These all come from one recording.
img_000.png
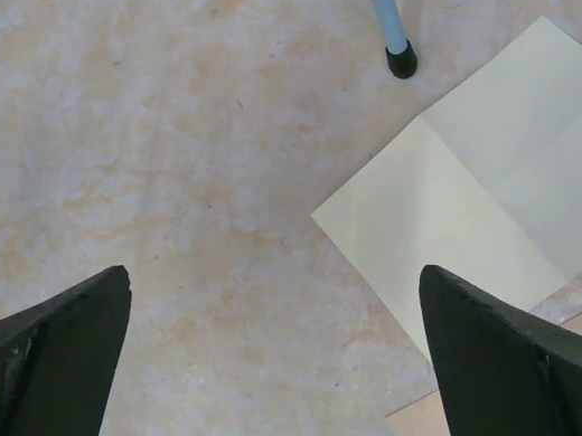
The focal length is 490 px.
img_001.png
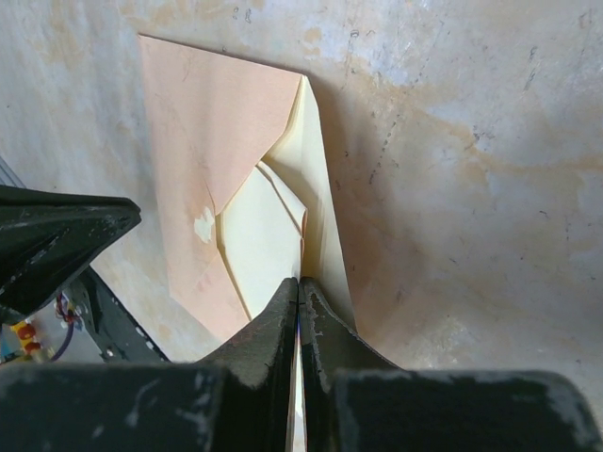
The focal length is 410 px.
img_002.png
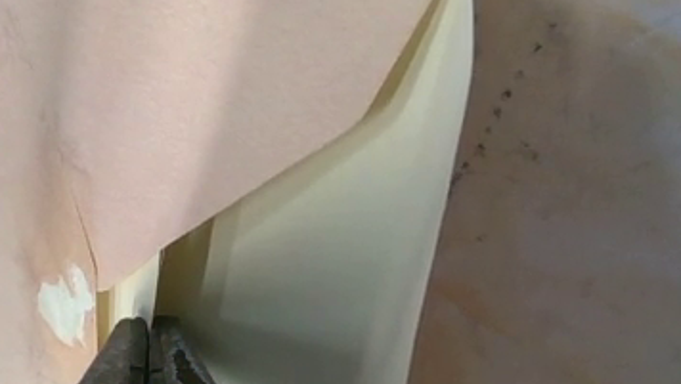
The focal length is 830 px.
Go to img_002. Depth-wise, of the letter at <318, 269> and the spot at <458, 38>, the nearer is the spot at <458, 38>.
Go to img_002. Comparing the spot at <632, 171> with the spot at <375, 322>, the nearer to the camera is the spot at <632, 171>.
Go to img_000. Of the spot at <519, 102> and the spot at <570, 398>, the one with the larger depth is the spot at <519, 102>.
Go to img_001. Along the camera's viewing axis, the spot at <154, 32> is 19 centimeters out.
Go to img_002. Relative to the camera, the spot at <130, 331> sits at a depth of 13 centimeters.
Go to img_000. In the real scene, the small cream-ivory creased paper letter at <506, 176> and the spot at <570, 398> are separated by 27 centimeters, point to point.
